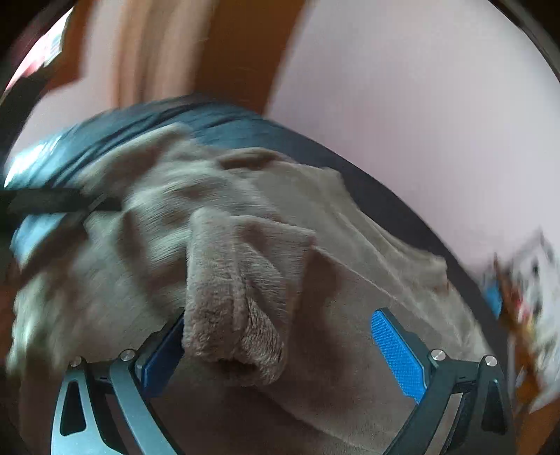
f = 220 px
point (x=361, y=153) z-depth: 1382 mm
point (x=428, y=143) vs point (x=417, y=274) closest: point (x=417, y=274)
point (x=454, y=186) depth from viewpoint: 1050 mm
